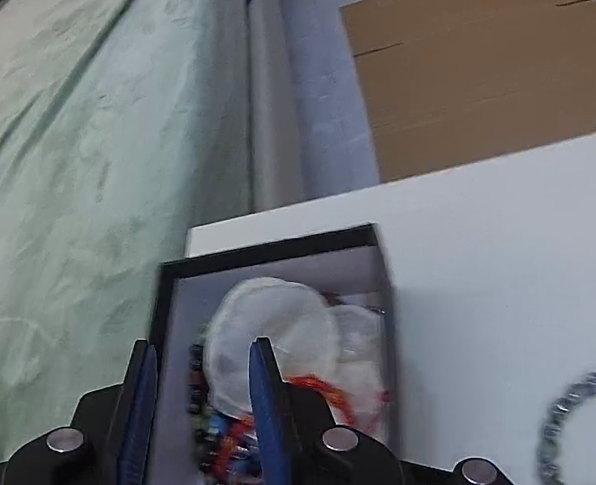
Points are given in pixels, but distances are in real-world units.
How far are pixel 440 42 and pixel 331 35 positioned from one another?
0.297 metres

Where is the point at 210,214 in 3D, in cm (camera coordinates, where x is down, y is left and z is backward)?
(-2.3, 7.0, -37.2)

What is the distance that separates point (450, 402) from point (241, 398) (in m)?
0.096

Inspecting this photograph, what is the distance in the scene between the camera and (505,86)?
84.5 cm

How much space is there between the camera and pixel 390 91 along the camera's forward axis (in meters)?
0.949

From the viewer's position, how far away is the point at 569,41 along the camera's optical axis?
0.832 meters

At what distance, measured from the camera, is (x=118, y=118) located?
0.429m

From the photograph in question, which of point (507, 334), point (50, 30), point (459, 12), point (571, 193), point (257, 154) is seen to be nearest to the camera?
point (507, 334)

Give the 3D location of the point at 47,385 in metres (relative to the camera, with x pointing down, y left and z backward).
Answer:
(0.101, 0.169, -0.275)

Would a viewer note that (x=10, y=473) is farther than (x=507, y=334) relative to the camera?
No

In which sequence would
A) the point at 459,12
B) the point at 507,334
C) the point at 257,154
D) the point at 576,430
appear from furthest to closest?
the point at 459,12 > the point at 257,154 > the point at 507,334 > the point at 576,430

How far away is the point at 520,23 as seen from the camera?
2.998ft

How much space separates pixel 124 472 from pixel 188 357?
0.480 ft

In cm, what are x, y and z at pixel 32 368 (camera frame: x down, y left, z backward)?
(9.4, 18.8, -28.8)

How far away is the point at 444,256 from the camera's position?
9.27 inches

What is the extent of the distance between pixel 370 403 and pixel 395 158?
0.731m

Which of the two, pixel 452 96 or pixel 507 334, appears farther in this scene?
pixel 452 96

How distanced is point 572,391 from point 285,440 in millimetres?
163

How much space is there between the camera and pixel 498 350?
20.1 centimetres

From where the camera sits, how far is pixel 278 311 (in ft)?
0.650

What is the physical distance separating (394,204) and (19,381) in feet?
0.938

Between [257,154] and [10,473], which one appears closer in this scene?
[10,473]

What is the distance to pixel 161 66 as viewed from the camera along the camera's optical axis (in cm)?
45.6
